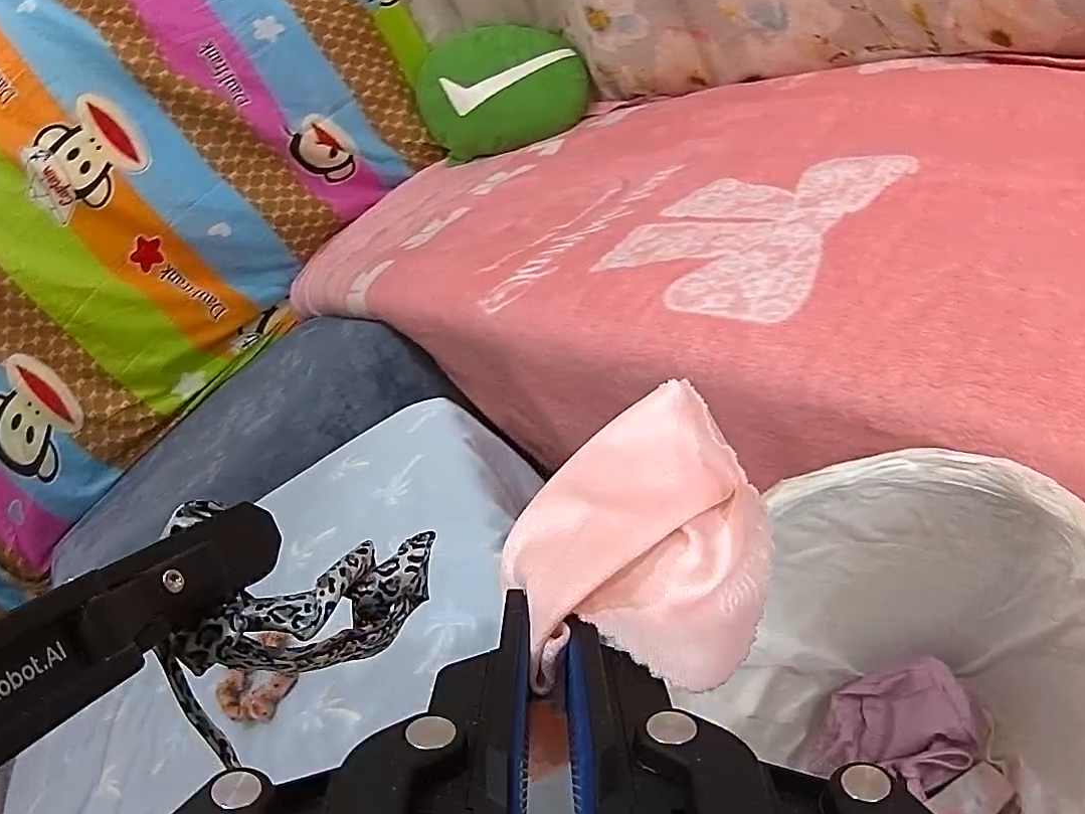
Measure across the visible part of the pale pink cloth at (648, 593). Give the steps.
Actual span ≈ 5.4 cm
Edge pixels: (568, 460), (706, 689)
Apparent span = √((706 − 568)² + (689 − 460)²) = 267 px
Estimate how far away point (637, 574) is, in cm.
11.4
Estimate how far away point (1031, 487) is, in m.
0.218
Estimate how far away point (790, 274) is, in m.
0.382
